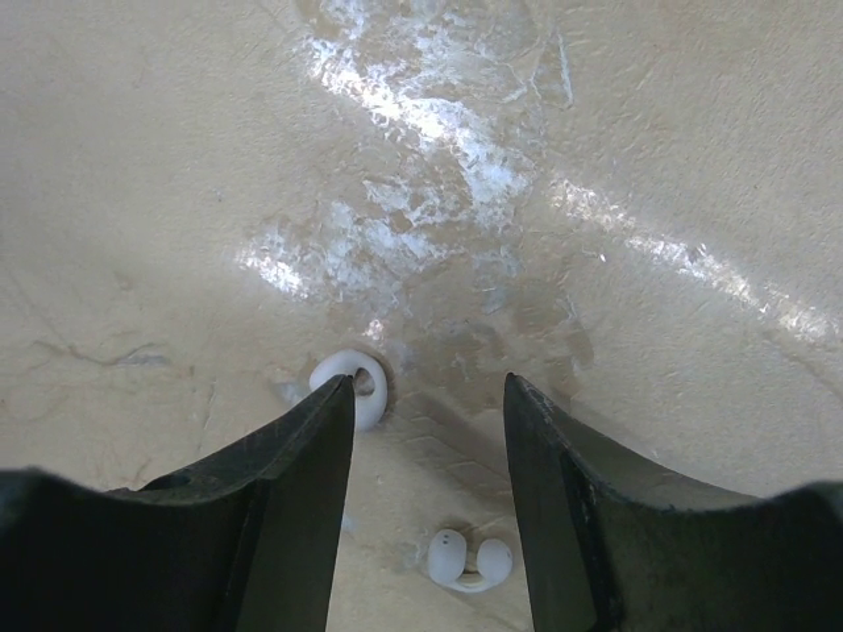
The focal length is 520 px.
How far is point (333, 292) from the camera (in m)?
0.18
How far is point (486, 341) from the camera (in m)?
0.17
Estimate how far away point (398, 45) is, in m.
0.17
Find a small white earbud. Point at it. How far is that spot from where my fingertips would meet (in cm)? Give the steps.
Where the fingertips would meet: pixel (427, 386), depth ≈ 14.9 cm
Small white earbud: pixel (445, 553), depth ≈ 16.9 cm
Forward = object depth - fingertip depth = 16.9 - 14.9 = 2.0 cm
Right of the fingertips ≈ 0.6 cm
Down from the fingertips ≈ 5.7 cm
Distance = sqrt(forward^2 + right^2 + down^2) = sqrt(2.0^2 + 0.6^2 + 5.7^2) = 6.1 cm
